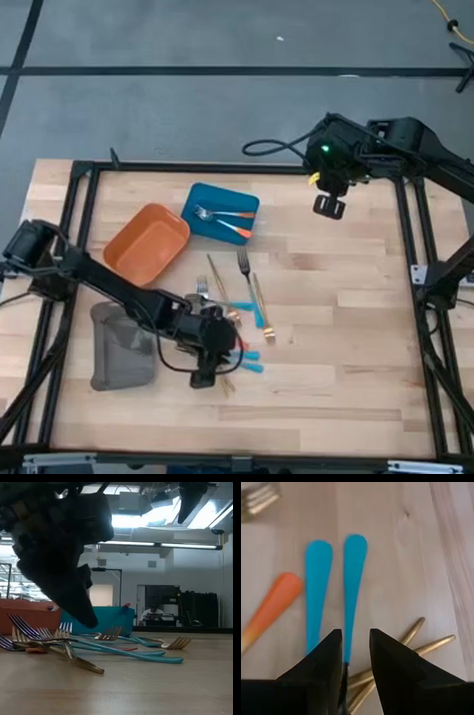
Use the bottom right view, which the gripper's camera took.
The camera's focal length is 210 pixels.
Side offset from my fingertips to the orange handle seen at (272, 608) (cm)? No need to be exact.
That's 5 cm left.
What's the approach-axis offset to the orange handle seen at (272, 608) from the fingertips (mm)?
Roughly 25 mm ahead of the tips.
